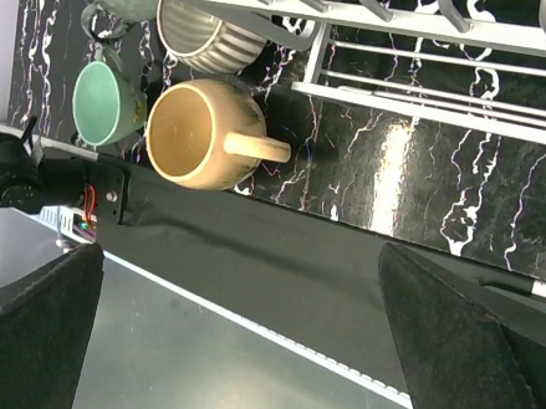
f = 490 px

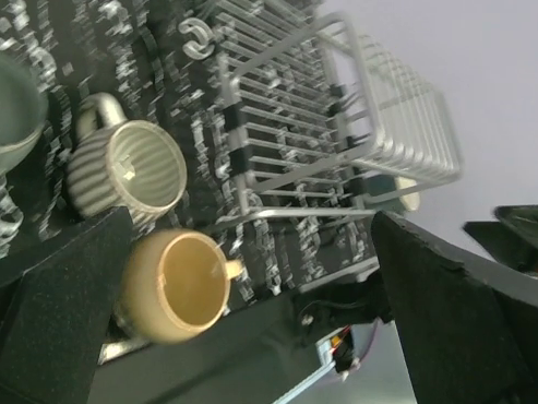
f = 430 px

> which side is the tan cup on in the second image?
left
